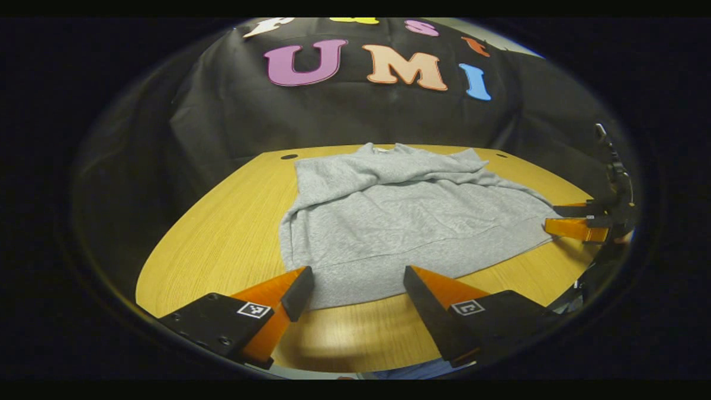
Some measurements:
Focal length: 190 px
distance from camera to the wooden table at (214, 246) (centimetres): 17.4
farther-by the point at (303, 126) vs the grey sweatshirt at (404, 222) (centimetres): 39.4
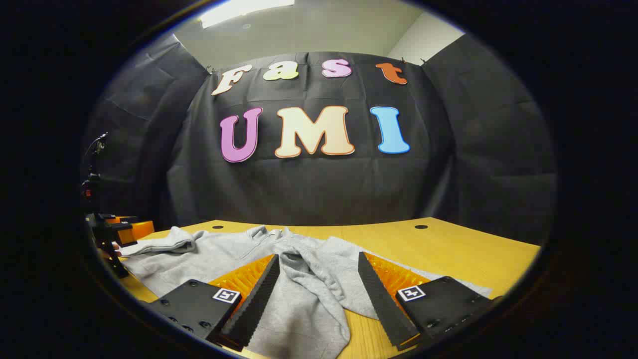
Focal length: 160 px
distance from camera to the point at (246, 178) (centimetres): 74.4
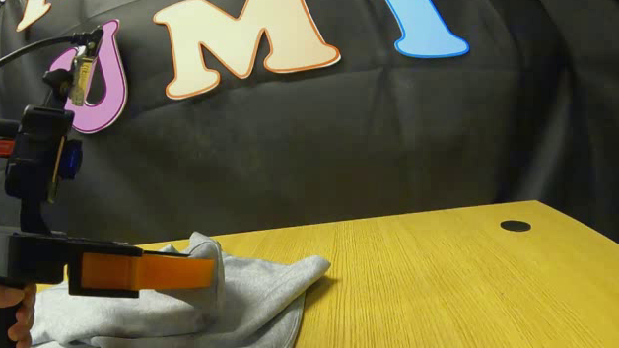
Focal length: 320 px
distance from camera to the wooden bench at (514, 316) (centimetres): 22.6
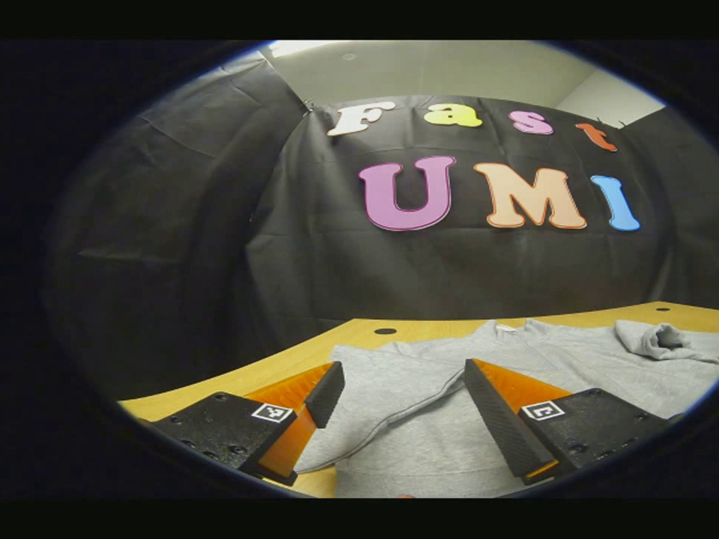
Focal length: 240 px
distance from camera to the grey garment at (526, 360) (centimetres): 23.5
